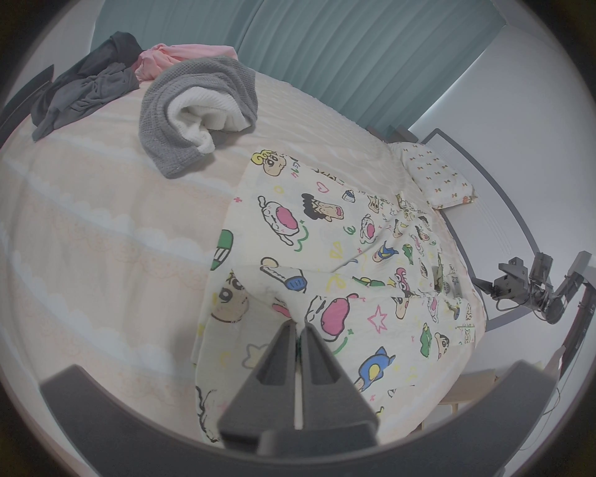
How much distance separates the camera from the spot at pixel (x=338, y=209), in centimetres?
The range from the camera to the spot at pixel (x=338, y=209) is 21.4 centimetres.
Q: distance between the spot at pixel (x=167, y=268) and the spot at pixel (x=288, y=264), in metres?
Taking depth into account, the spot at pixel (x=167, y=268) and the spot at pixel (x=288, y=264) are 0.094 metres apart.
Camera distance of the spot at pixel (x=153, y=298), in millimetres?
Along the camera's viewing axis, the spot at pixel (x=153, y=298) is 78 millimetres out.
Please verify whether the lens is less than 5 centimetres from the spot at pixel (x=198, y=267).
nope
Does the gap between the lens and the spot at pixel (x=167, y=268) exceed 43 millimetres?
yep
